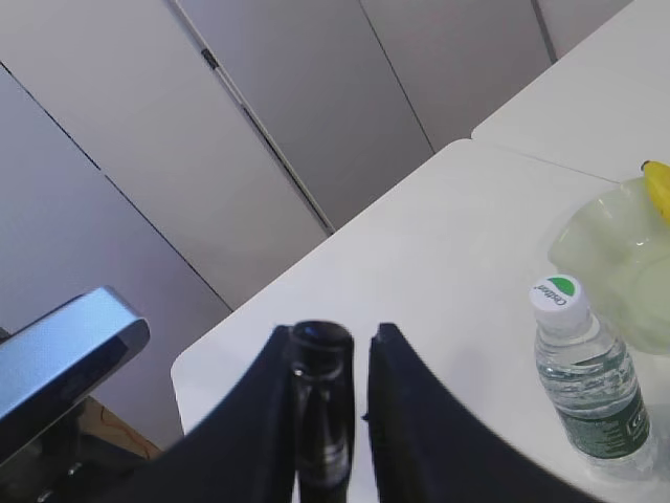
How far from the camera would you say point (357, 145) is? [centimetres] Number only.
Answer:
145.7
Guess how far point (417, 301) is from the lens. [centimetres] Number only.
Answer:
64.7
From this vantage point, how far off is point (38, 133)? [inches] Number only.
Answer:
48.6
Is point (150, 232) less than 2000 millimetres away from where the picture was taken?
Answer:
Yep
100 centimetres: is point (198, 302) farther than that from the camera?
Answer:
Yep
